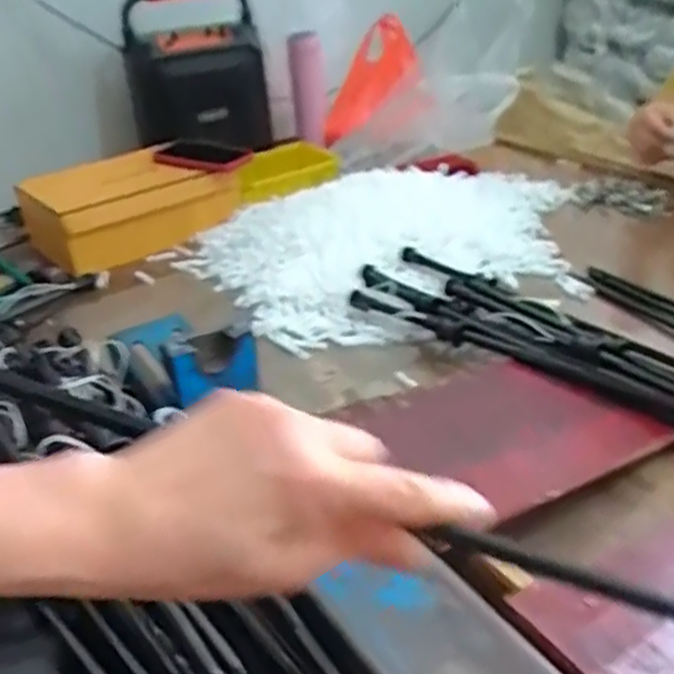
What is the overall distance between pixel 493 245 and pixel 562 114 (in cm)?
77.2

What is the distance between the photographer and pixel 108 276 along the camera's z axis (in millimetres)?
1010

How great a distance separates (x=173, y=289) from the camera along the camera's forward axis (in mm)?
998

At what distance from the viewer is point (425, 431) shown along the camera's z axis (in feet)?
1.925

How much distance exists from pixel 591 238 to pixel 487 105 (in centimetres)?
26.4

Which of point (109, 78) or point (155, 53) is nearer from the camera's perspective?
point (155, 53)

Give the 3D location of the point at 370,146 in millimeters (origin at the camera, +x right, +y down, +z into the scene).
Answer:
(58, -323, 1229)

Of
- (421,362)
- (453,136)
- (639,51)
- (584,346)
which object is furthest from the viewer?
(639,51)

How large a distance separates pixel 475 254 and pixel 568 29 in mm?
1152

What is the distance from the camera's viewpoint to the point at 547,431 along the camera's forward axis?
0.609 m

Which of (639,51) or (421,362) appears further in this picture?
(639,51)

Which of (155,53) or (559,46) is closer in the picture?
(155,53)

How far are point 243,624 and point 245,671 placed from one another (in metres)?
0.024

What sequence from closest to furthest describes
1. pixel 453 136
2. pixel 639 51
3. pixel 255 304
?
pixel 255 304
pixel 453 136
pixel 639 51

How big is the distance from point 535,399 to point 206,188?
2.071 feet

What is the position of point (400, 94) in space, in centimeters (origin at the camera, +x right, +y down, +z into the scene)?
(10.7, -40.9, 122.4)

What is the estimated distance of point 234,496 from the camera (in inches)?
9.77

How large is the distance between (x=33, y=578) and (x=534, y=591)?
292 mm

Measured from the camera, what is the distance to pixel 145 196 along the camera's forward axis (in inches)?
40.24

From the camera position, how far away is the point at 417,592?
0.421 meters

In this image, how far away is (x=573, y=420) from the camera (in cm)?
62.4

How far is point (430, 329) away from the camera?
79.9 centimetres

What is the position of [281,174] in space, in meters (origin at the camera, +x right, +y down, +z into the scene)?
(-0.089, -0.259, 1.158)
